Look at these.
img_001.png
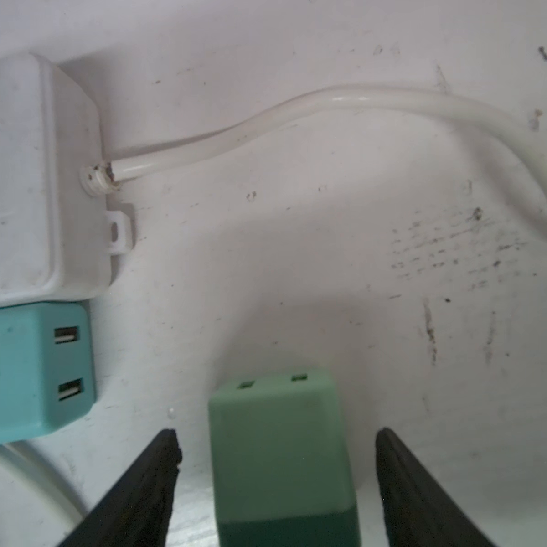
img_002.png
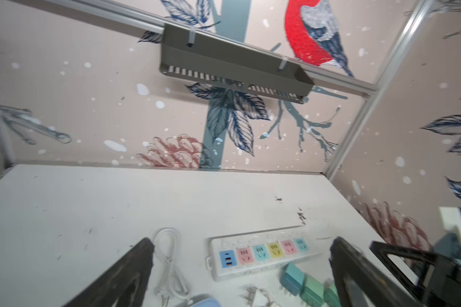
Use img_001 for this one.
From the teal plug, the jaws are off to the right as seen in the photo.
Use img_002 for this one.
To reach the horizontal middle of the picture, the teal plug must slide left.
